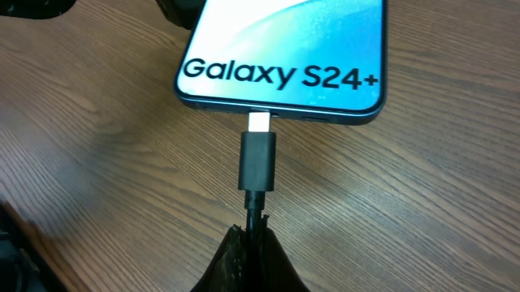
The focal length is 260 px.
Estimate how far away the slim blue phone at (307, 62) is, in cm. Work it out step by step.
Physical size ≈ 7.3 cm
Edge pixels: (182, 62), (385, 62)
Size in pixels = 385 - 182 = 203 px
Depth = focal length × physical size / size in pixels = 260 × 7.3 / 203 = 9.3 cm
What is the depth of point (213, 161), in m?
0.336
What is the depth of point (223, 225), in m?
0.308
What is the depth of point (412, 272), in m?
0.249
